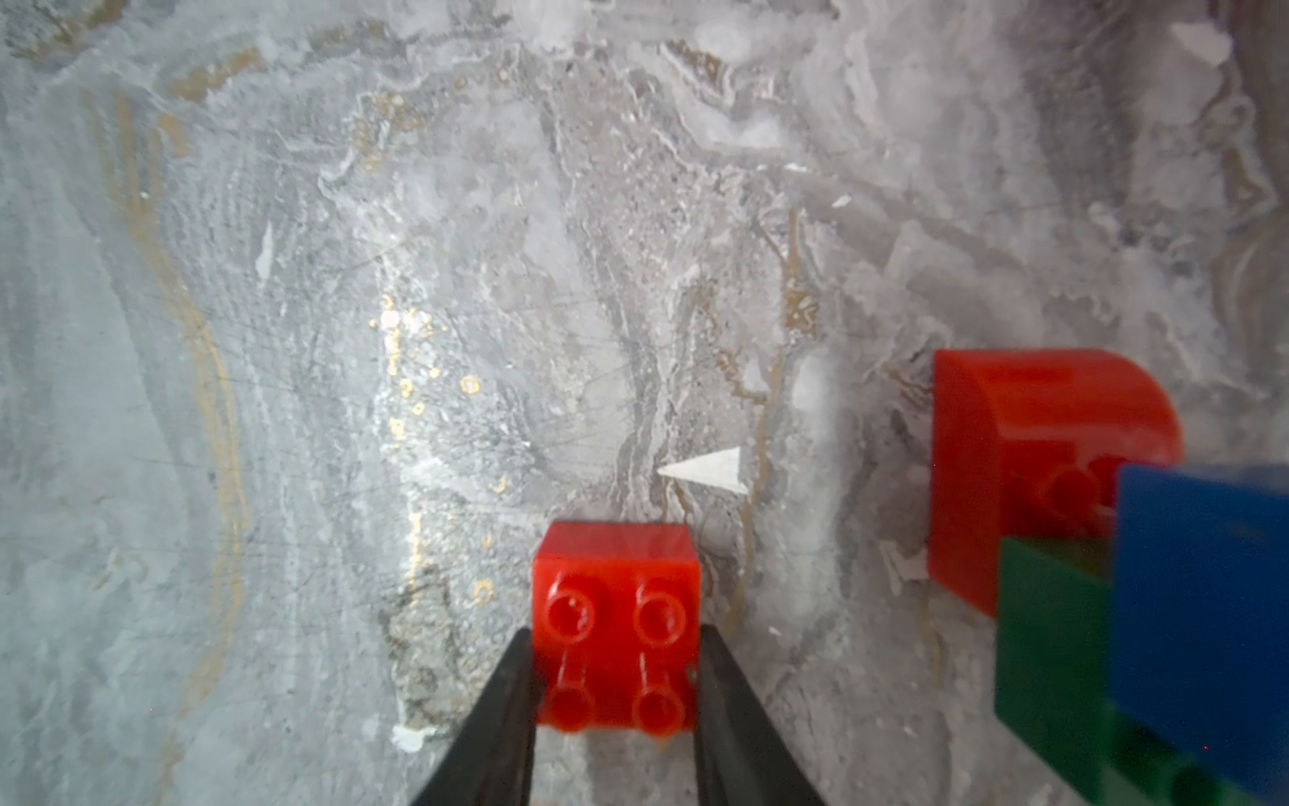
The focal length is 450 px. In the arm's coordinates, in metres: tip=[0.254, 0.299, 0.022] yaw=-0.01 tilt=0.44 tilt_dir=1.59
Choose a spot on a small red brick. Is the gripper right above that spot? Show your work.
Small red brick: at (616, 613)
Spot straight below the gripper: (622, 654)
Offset right in the picture ≈ -0.001 m
Offset up in the picture ≈ 0.013 m
Picture right, in the arm's axes = (cos(yaw), sin(yaw)) = (cos(-0.01), sin(-0.01)) = (1.000, -0.010)
Picture up, in the arm's axes = (-sin(yaw), cos(yaw)) = (0.010, 1.000)
Move = offset right · picture right + offset up · picture up = -0.001 · (1.000, -0.010) + 0.013 · (0.010, 1.000) = (-0.001, 0.013) m
New position = tip + move = (0.254, 0.299) + (-0.001, 0.013) = (0.253, 0.312) m
Distance to move = √((-0.001)² + 0.013²) = 0.013 m
Lined up (within 0.02 m)? 0.013 < 0.02, so yes
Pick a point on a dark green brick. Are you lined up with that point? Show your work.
Dark green brick: at (1046, 629)
Spot straight below the gripper: (622, 654)
Offset right in the picture ≈ 0.069 m
Offset up in the picture ≈ 0.016 m
Picture right, in the arm's axes = (cos(yaw), sin(yaw)) = (cos(-0.01), sin(-0.01)) = (1.000, -0.010)
Picture up, in the arm's axes = (-sin(yaw), cos(yaw)) = (0.010, 1.000)
Move = offset right · picture right + offset up · picture up = 0.069 · (1.000, -0.010) + 0.016 · (0.010, 1.000) = (0.069, 0.015) m
New position = tip + move = (0.254, 0.299) + (0.069, 0.015) = (0.323, 0.314) m
Distance to move = √(0.069² + 0.015²) = 0.071 m
Lined up (within 0.02 m)? 0.071 ≥ 0.02, so no
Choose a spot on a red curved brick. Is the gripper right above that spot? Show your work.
Red curved brick: at (1031, 432)
Spot straight below the gripper: (622, 654)
Offset right in the picture ≈ 0.073 m
Offset up in the picture ≈ 0.046 m
Picture right, in the arm's axes = (cos(yaw), sin(yaw)) = (cos(-0.01), sin(-0.01)) = (1.000, -0.010)
Picture up, in the arm's axes = (-sin(yaw), cos(yaw)) = (0.010, 1.000)
Move = offset right · picture right + offset up · picture up = 0.073 · (1.000, -0.010) + 0.046 · (0.010, 1.000) = (0.073, 0.045) m
New position = tip + move = (0.254, 0.299) + (0.073, 0.045) = (0.327, 0.344) m
Distance to move = √(0.073² + 0.045²) = 0.086 m
Lined up (within 0.02 m)? 0.086 ≥ 0.02, so no
